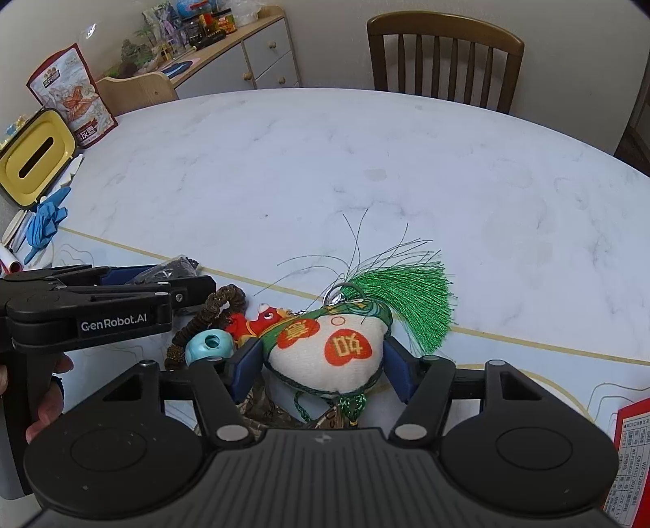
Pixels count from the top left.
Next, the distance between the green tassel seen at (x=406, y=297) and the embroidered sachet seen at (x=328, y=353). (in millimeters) approx 92mm
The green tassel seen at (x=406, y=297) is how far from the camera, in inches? The depth is 7.8in.
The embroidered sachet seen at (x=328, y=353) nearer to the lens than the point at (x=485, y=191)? yes
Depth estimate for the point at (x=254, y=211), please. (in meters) Maybe 0.264m.
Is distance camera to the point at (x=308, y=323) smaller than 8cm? no
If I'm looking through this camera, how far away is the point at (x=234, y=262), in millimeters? It's 237mm away.
